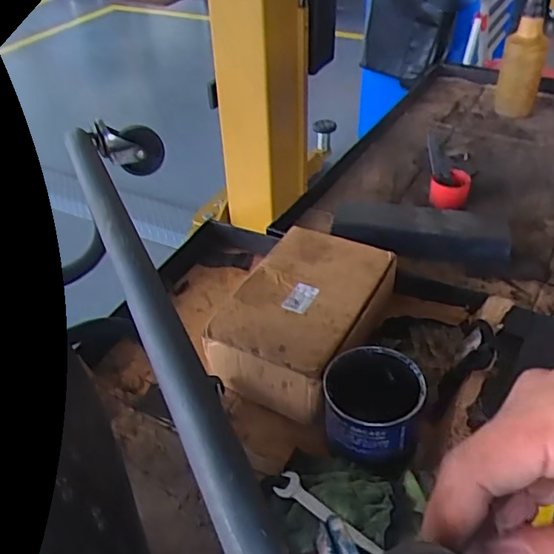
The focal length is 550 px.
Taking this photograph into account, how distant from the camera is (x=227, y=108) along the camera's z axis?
185.7 centimetres

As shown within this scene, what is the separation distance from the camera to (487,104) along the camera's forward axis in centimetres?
127.9

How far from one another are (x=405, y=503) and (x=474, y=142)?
2.800ft

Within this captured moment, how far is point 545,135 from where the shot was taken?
1146 mm

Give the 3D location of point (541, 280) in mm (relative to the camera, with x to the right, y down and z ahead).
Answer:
(397, 5, 827)

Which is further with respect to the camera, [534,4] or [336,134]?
[336,134]

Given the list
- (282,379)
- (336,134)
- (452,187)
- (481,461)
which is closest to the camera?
(481,461)

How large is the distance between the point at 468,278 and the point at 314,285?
25.6cm

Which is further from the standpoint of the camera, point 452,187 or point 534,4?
point 534,4

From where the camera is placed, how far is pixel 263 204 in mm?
2225

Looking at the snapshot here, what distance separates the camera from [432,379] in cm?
65.0

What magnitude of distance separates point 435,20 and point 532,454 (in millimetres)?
2315

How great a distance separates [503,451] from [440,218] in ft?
2.338

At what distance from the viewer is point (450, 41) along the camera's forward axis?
1914 mm

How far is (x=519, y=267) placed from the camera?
83.5cm

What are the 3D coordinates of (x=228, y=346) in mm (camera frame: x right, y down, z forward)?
(-56, 80, 634)

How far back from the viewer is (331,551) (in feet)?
0.530

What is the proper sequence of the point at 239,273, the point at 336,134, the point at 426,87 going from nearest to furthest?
the point at 239,273 < the point at 426,87 < the point at 336,134

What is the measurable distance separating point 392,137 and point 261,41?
745 mm

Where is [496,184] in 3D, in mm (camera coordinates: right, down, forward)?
(400, -169, 1004)

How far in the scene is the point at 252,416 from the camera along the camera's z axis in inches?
25.74

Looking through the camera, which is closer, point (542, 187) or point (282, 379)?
point (282, 379)

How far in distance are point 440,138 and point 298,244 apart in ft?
1.879
